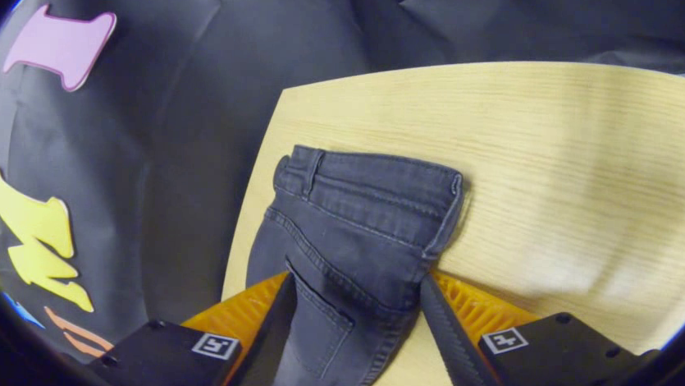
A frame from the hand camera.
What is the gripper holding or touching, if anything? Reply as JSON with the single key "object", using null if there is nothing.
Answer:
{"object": "folded dark jeans"}
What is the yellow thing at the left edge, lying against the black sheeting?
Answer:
A flat yellow cut-out shape
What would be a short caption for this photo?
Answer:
Robot gripper reaching for folded garment
Please determine how far apart the pale wooden table near [565, 137] and point [465, 314] are.
Answer:
104 millimetres
